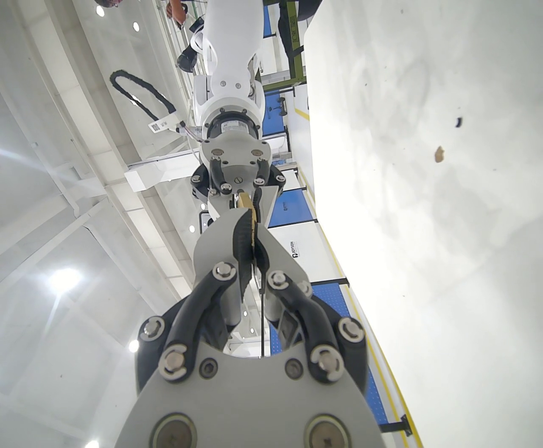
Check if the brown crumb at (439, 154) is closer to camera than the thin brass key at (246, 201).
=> no
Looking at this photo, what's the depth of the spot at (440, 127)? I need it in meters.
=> approximately 0.164 meters
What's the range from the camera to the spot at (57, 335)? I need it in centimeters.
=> approximately 245.4 centimeters
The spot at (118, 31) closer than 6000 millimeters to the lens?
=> yes
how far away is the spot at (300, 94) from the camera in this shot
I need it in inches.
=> approximately 140.7 inches
